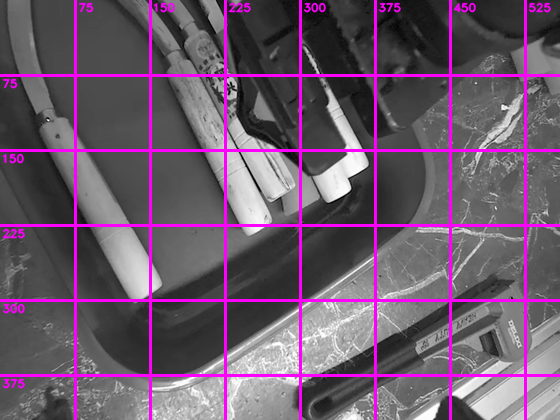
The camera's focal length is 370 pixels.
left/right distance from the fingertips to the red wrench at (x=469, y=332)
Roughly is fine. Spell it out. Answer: Right by one hundred eighty-six millimetres
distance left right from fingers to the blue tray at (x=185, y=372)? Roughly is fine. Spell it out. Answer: Left by thirty-eight millimetres
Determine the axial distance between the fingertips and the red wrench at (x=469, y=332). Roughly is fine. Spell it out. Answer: One hundred seventy-three millimetres
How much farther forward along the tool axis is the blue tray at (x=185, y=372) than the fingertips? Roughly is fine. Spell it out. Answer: Eighty-one millimetres
